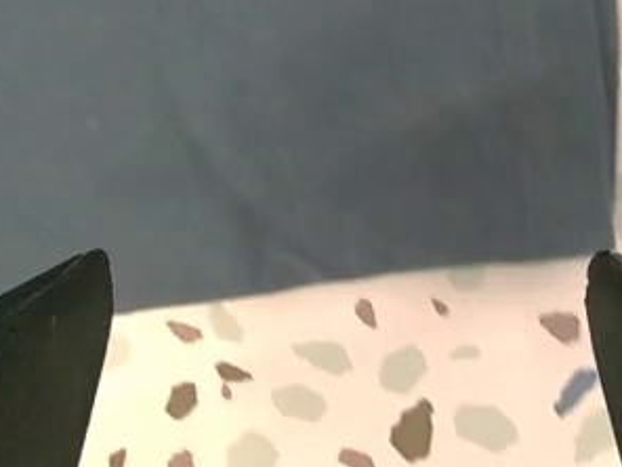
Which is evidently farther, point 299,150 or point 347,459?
point 347,459

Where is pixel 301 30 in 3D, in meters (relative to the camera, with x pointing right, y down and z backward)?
(-0.002, -0.050, -0.200)

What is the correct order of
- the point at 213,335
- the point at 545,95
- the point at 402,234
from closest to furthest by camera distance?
the point at 545,95, the point at 402,234, the point at 213,335

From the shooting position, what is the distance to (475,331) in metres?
0.22

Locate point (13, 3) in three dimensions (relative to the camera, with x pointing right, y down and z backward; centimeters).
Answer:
(-7.6, -5.9, -21.2)

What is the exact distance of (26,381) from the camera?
11.5cm

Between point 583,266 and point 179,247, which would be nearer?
point 583,266

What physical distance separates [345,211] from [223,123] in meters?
0.04

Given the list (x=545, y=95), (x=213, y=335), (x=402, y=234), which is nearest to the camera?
(x=545, y=95)

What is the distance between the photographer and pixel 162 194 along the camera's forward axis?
22.4cm

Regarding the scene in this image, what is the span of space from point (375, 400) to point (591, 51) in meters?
0.11

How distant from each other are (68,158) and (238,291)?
0.06 meters

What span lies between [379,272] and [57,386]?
0.359 feet

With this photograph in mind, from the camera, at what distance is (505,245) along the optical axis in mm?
211

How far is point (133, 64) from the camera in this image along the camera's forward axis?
212mm

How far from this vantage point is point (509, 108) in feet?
0.65

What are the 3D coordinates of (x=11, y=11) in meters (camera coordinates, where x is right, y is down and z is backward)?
(-0.077, -0.057, -0.213)

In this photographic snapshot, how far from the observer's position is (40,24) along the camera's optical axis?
21.3 cm

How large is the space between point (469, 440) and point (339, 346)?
4.6 cm

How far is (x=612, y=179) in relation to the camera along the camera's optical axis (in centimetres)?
19.9

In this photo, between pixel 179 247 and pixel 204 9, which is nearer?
pixel 204 9

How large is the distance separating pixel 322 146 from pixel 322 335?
0.178 ft

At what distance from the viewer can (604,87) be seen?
191mm
